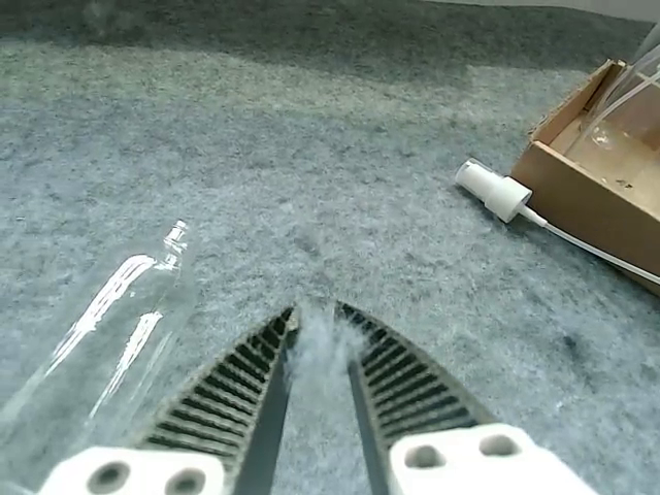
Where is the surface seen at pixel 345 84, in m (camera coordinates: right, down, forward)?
(0.012, -0.114, 0.329)

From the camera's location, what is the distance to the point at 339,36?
1.202ft

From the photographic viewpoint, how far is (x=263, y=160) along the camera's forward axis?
267mm

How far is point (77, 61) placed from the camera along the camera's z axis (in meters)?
0.290

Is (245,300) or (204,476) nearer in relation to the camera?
(204,476)

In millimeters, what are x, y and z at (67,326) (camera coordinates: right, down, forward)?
(-106, 32, 189)

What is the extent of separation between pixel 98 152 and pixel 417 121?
0.653ft

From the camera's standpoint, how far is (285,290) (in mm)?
218

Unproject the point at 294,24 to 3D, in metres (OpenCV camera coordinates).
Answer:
(-0.027, -0.173, 0.364)

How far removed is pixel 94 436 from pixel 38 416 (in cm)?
2.2

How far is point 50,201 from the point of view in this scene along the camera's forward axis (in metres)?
0.223

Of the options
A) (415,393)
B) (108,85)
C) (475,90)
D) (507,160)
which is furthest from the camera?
(475,90)

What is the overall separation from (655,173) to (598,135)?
0.046 m

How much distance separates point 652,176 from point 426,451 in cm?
33.5

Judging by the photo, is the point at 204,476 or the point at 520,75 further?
the point at 520,75

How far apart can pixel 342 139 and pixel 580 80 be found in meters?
0.240

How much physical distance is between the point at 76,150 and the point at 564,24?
0.453 m

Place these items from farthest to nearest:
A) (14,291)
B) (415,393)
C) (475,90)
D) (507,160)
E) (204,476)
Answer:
(475,90) > (507,160) > (14,291) > (415,393) > (204,476)

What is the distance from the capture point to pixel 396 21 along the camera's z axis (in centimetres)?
39.8

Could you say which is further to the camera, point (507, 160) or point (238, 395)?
point (507, 160)

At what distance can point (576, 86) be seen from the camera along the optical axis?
390 millimetres

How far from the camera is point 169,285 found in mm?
208

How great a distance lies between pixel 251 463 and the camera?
84mm
